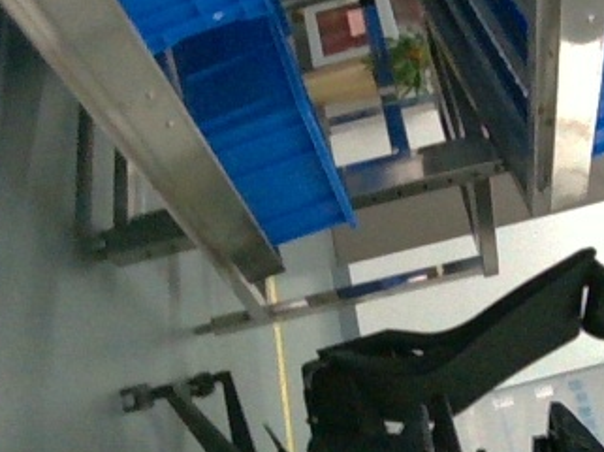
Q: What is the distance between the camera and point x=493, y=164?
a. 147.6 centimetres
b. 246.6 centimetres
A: a.
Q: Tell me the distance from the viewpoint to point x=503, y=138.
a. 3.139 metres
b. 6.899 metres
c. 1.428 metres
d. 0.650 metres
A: c.
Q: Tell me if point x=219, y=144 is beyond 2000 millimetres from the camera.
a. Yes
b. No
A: b.
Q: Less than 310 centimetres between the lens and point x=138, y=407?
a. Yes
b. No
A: a.
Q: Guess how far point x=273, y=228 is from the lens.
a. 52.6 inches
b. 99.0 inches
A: a.
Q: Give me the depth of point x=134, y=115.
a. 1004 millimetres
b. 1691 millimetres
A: a.
